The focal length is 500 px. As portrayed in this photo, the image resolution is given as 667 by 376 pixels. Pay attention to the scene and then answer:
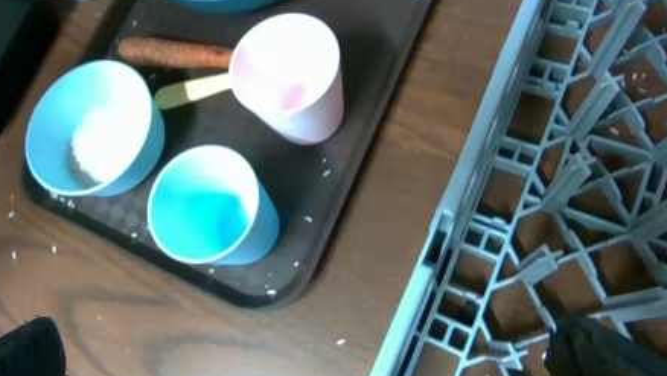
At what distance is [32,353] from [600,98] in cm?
30.7

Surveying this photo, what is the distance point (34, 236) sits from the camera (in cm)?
42.7

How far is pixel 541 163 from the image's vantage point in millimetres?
355

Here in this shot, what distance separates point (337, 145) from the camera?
39.7 centimetres

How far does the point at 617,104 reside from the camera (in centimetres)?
35.2

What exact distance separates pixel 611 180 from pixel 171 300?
327 millimetres

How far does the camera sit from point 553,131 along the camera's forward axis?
1.173ft

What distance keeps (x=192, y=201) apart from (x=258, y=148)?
0.083 metres

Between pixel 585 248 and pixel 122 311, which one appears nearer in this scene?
pixel 585 248

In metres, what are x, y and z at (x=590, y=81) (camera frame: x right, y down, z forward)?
(0.184, -0.077, 0.366)

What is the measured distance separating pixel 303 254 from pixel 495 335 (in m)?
0.143

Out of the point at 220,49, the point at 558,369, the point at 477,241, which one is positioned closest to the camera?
the point at 558,369

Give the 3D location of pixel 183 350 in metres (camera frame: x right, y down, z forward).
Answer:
(-0.115, 0.125, 0.373)

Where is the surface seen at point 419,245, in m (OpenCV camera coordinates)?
(0.062, 0.042, 0.366)

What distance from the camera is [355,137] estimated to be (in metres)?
0.396

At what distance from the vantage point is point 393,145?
391mm

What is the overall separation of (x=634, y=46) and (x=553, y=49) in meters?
0.052

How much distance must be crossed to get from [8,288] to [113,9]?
284mm

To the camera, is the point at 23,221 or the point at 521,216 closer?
the point at 521,216

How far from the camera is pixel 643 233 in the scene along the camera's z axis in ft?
1.031

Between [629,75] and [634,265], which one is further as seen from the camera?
[629,75]

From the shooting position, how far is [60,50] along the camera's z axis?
485mm

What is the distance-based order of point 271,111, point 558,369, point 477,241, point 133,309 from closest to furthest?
1. point 558,369
2. point 271,111
3. point 477,241
4. point 133,309
